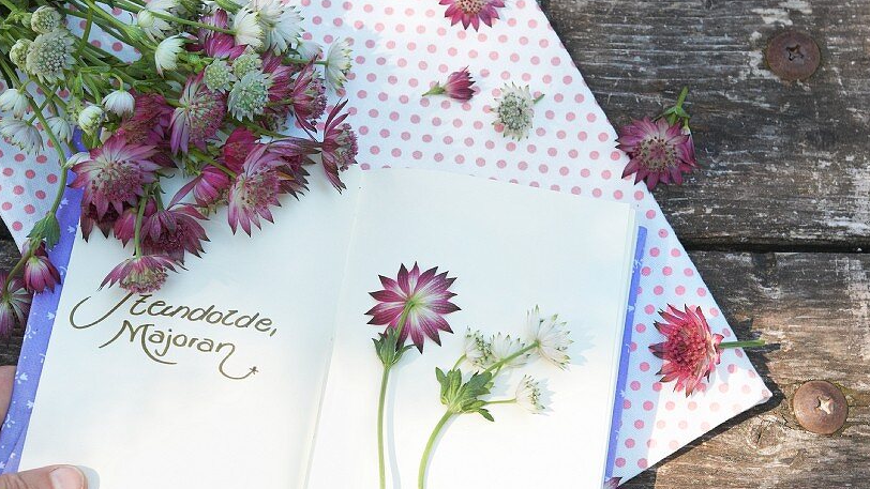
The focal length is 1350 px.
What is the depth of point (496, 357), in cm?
53.5
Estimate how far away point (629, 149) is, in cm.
56.7
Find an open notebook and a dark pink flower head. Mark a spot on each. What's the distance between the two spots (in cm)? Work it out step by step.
Open notebook: at (311, 371), depth ≈ 54.3 cm
Dark pink flower head: at (415, 305), depth ≈ 53.0 cm
Offset in the image plane ≈ 4.9 cm
Depth offset = 54.3 - 53.0 = 1.3 cm
Total distance = √(offset in the image plane² + depth offset²) = √(4.9² + 1.3²) = 5.1 cm
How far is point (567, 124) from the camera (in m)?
0.572
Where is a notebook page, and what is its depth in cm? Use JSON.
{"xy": [490, 296], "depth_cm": 54.3}
